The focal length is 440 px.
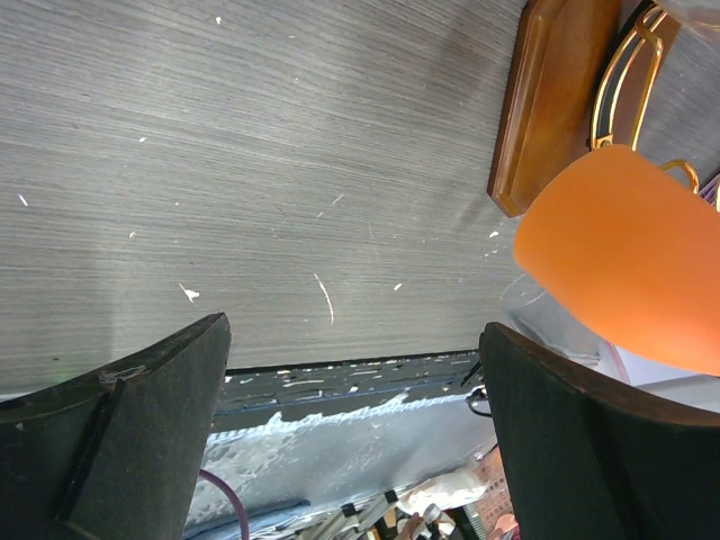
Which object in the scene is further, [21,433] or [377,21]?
[377,21]

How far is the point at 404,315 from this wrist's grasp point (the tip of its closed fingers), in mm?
324

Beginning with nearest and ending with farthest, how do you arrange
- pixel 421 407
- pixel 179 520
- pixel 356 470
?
pixel 179 520, pixel 421 407, pixel 356 470

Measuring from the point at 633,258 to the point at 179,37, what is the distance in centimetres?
22.6

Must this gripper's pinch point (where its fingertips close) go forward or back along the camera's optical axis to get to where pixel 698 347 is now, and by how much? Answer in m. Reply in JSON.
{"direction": "forward", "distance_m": 0.030}

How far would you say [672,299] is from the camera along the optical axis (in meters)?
0.178

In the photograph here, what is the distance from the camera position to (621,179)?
0.197 meters

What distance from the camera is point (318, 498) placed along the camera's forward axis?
0.810m

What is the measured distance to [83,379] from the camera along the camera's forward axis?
3.46 inches

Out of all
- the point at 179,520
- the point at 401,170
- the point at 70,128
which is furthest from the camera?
the point at 401,170

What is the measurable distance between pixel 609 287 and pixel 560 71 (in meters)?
0.175

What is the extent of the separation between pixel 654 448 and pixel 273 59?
232 mm

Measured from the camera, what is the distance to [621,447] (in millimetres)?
70

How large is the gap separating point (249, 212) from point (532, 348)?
0.223 metres

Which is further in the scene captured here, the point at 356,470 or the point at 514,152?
the point at 356,470

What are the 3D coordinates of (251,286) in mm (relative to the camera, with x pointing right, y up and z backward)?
(-85, -11, -343)

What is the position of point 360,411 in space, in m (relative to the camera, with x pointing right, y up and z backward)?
(0.000, -0.187, -0.594)

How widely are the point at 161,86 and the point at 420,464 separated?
0.886 meters

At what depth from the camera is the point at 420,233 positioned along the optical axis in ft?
1.247

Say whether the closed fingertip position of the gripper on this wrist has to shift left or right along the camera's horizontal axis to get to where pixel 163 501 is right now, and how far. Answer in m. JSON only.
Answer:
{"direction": "left", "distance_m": 0.043}

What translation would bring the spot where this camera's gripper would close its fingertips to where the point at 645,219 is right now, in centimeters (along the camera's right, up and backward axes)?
(12.3, 3.9, -3.6)

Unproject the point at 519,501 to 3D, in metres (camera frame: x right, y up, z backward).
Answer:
(0.041, -0.059, -0.112)

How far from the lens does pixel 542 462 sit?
98mm

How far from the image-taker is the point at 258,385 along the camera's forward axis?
1.473 feet

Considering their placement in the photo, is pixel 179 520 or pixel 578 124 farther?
pixel 578 124

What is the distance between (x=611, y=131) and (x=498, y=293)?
230 millimetres

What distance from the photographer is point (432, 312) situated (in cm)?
48.7
